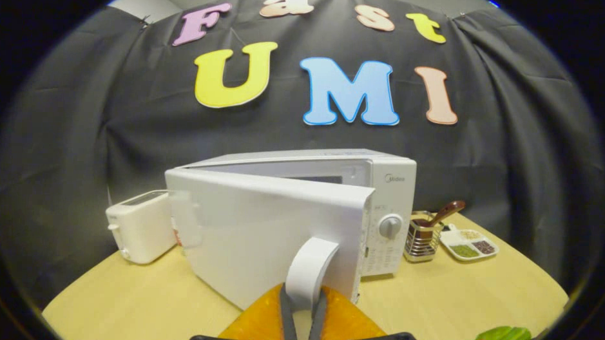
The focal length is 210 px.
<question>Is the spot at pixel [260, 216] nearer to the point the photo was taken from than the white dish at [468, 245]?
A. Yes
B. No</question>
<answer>A.</answer>
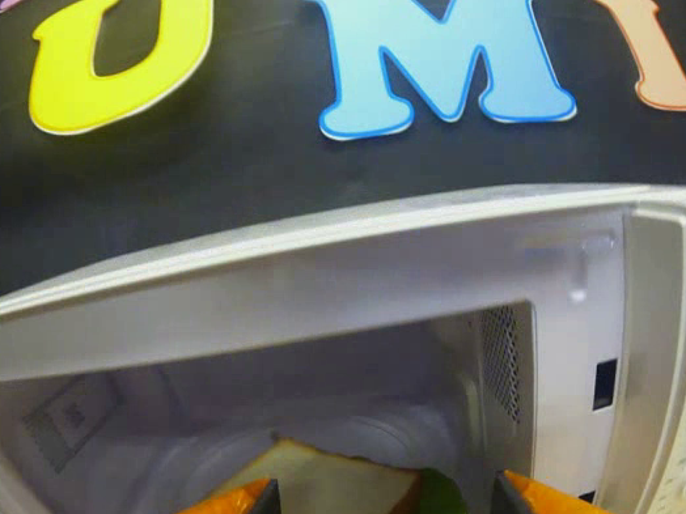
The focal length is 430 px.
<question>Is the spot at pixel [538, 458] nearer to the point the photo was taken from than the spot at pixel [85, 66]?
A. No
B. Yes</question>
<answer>B.</answer>
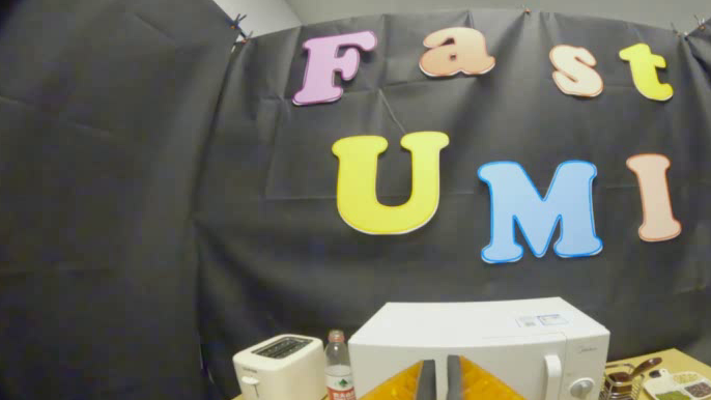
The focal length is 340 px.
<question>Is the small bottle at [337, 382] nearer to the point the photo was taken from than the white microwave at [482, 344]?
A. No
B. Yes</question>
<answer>A.</answer>
